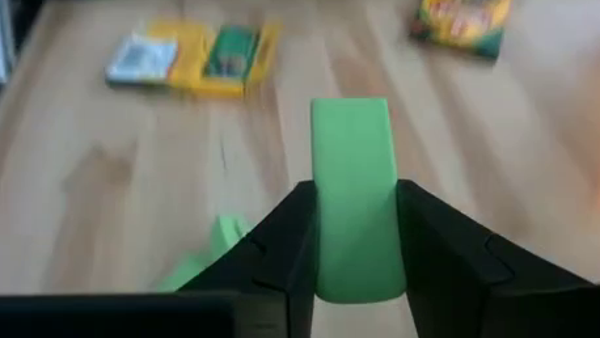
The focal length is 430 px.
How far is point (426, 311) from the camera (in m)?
0.083
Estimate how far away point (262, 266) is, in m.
0.065
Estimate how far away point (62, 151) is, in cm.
25.6
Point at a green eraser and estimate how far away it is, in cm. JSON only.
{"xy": [360, 278], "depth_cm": 9.2}
